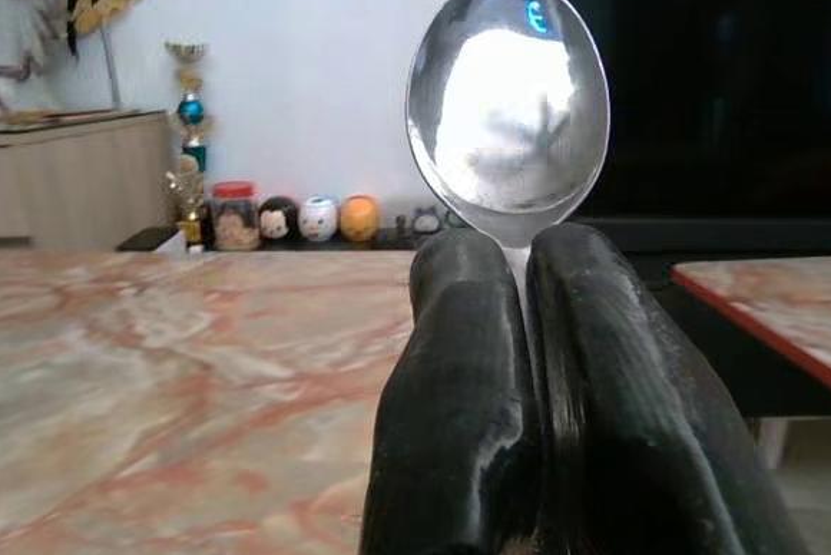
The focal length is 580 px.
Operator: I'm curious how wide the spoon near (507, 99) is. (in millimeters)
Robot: Maybe 43 millimetres.
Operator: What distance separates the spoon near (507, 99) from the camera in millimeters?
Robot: I'd say 113 millimetres.
